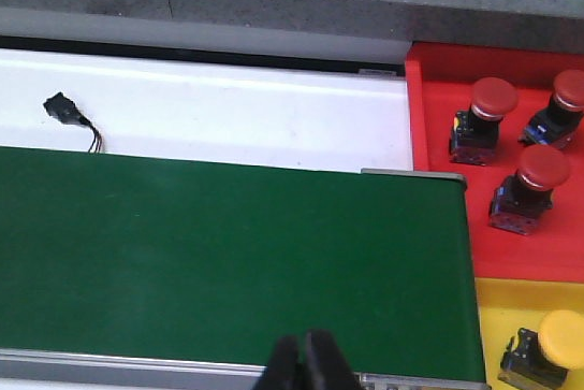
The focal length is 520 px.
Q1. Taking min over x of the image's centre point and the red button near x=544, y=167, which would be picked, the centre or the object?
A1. the centre

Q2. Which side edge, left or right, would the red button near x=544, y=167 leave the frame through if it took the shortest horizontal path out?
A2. right

